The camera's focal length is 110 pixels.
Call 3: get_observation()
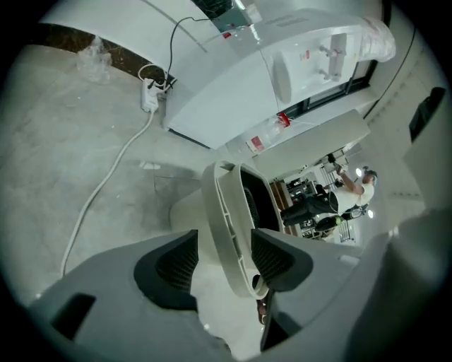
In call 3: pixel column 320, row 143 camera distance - 112.2 cm.
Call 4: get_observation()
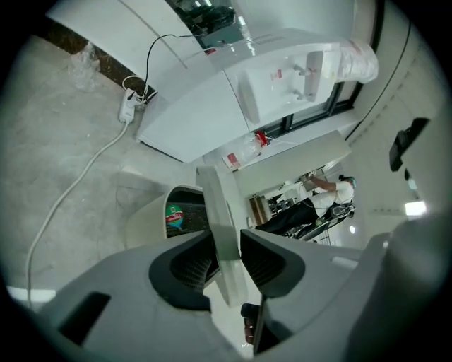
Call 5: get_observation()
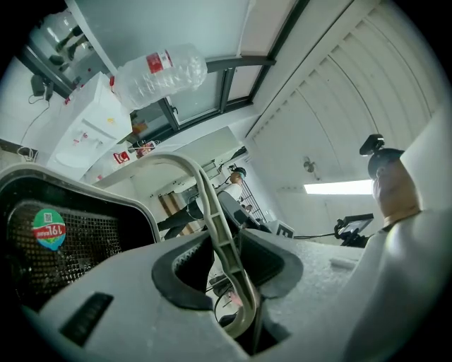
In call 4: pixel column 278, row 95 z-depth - 33.0 cm.
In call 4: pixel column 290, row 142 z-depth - 139.4 cm.
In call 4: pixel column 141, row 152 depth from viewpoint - 34.2 cm.
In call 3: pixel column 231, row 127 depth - 44.0 cm.
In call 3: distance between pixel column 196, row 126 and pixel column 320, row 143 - 158.4 cm.
